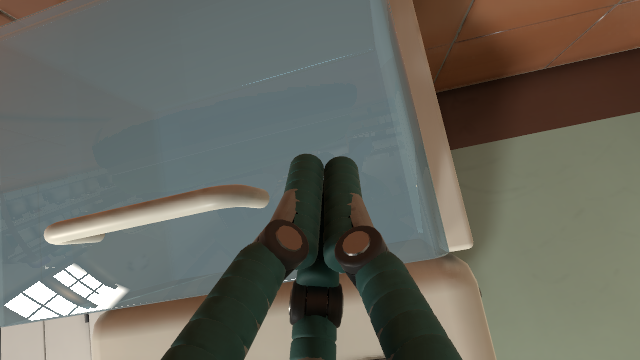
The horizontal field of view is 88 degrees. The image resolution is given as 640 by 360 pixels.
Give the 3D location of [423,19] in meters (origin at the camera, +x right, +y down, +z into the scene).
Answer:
(0.116, -0.180, 0.372)

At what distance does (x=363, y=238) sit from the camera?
89 millimetres

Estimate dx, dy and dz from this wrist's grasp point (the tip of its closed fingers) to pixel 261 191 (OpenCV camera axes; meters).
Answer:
(-0.029, 0.001, 0.030)

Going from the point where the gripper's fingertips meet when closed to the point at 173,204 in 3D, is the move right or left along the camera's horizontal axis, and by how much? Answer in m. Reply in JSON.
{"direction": "left", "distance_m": 0.063}

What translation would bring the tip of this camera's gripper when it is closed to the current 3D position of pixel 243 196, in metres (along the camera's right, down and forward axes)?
(-0.034, 0.003, 0.014)

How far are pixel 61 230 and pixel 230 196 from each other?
83 millimetres

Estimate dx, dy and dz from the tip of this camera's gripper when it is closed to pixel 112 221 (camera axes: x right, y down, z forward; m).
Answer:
(-0.093, 0.014, 0.016)

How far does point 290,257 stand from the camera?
8.5 centimetres

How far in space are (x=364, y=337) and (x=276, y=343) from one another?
63 millimetres

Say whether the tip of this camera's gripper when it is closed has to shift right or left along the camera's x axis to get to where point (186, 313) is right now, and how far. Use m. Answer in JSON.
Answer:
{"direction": "left", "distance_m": 0.104}

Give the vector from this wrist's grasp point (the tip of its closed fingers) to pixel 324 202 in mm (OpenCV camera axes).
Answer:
(1, 4, -14)

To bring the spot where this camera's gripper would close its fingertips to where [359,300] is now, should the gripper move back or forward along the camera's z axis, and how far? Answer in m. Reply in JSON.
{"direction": "forward", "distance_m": 0.098}

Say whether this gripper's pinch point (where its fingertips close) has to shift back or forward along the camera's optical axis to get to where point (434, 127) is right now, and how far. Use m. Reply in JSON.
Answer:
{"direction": "forward", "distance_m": 0.099}

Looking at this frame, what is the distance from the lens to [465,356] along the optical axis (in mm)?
209

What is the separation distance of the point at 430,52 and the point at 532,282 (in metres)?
0.401

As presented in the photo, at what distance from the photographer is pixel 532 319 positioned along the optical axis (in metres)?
0.531

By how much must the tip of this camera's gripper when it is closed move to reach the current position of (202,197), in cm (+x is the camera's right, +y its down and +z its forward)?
(-5.0, 0.3, 0.8)

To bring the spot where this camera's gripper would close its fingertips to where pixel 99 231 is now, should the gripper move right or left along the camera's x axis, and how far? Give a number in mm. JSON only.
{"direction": "left", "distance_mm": 101}

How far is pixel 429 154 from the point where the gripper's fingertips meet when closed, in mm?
125

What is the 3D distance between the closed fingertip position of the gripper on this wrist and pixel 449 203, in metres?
0.126
